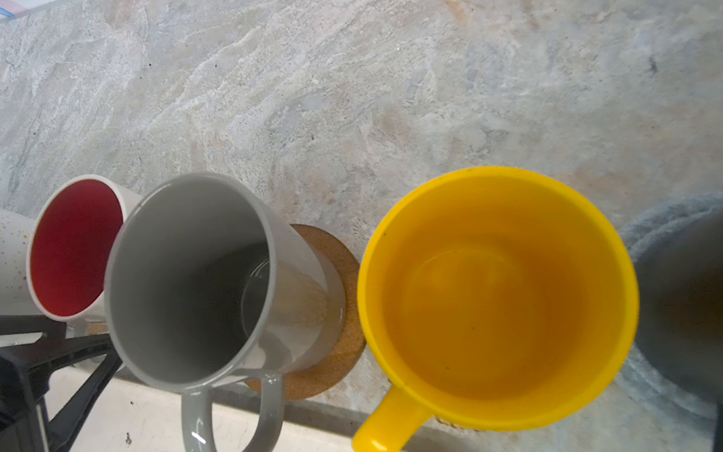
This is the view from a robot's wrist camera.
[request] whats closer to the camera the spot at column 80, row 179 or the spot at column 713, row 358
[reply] The spot at column 713, row 358
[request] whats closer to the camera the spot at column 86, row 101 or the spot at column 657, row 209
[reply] The spot at column 657, row 209
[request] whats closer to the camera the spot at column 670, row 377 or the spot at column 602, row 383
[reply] The spot at column 602, row 383
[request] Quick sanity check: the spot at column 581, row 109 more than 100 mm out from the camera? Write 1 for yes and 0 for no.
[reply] 1
